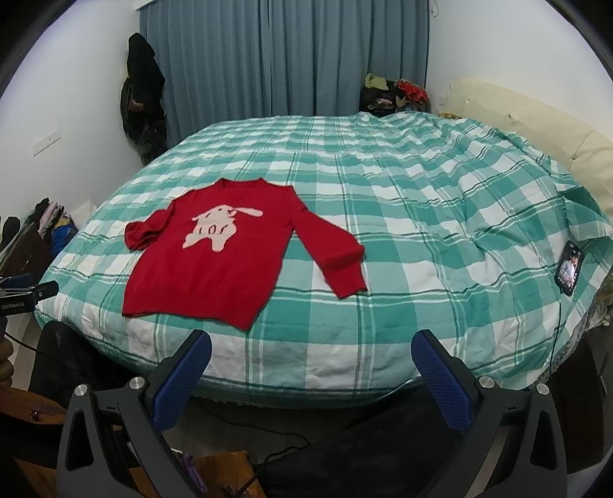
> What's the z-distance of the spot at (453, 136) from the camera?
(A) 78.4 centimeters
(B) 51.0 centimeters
(A) 78.4 centimeters
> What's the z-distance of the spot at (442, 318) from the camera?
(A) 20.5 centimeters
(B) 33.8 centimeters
(B) 33.8 centimeters
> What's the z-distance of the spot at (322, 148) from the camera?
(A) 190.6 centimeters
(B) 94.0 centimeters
(B) 94.0 centimeters
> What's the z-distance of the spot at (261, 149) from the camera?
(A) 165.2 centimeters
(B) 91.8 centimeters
(B) 91.8 centimeters
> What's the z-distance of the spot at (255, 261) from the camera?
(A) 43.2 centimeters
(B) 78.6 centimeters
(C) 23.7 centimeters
(A) 43.2 centimeters
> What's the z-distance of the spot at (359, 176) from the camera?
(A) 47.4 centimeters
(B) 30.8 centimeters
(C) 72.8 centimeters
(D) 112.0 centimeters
(C) 72.8 centimeters
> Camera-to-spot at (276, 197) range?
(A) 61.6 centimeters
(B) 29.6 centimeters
(A) 61.6 centimeters
